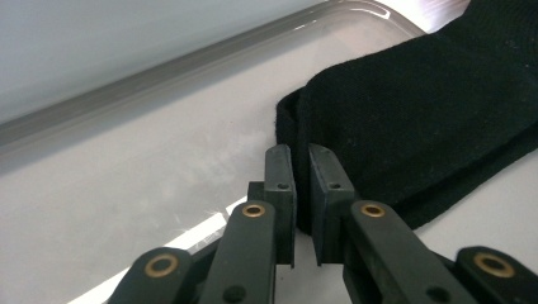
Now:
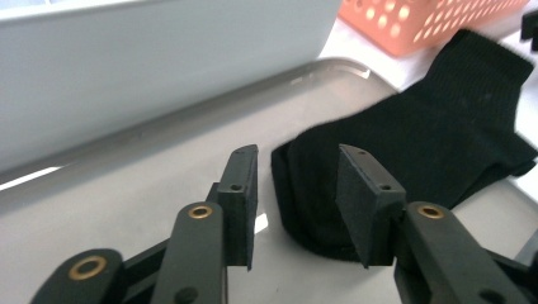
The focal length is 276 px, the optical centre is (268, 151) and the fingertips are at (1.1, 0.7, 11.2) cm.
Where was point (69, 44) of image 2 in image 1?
out of view
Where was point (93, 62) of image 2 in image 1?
out of view
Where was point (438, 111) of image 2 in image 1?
[480, 54]
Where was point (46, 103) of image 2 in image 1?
out of view
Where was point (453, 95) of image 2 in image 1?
[499, 35]
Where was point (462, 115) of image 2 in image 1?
[511, 59]
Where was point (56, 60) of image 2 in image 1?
out of view
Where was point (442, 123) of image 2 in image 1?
[483, 68]
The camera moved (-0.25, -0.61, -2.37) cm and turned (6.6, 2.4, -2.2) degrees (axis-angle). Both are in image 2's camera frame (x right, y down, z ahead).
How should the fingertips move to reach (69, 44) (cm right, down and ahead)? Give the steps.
Match in image 1: out of view, so can't triangulate
Depth by eye ≈ 10.8 cm
Right of the camera = (x − centre x) × depth / focal length = (69 − 268) × 10.8 / 276 = -7.8 cm
Down from the camera = (y − centre y) × depth / focal length = (44 − 151) × 10.8 / 276 = -4.2 cm
Offset = (right, down, depth) − fingertips = (-7.8, -4.2, 10.8) − (1.1, 0.7, 11.2) = (-8.9, -4.9, -0.4) cm
Between the fingers? no
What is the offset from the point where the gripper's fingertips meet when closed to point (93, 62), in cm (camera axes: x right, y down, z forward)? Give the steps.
Match in image 1: out of view, so can't triangulate
Depth by eye ≈ 11.8 cm
Right of the camera = (x − centre x) × depth / focal length = (93 − 268) × 11.8 / 276 = -7.5 cm
Down from the camera = (y − centre y) × depth / focal length = (62 − 151) × 11.8 / 276 = -3.8 cm
Offset = (right, down, depth) − fingertips = (-7.5, -3.8, 11.8) − (1.1, 0.7, 11.2) = (-8.6, -4.5, 0.6) cm
Between the fingers? no
